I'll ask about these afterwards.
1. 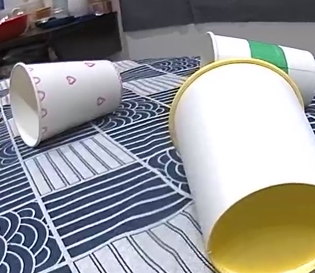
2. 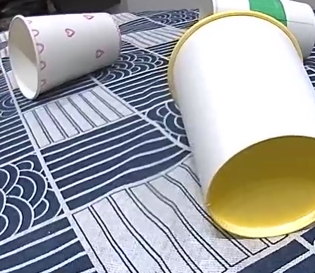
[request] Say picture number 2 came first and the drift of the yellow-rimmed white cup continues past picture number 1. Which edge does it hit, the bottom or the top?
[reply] the bottom
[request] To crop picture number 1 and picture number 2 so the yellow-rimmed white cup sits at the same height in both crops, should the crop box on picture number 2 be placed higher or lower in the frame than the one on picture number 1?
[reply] higher
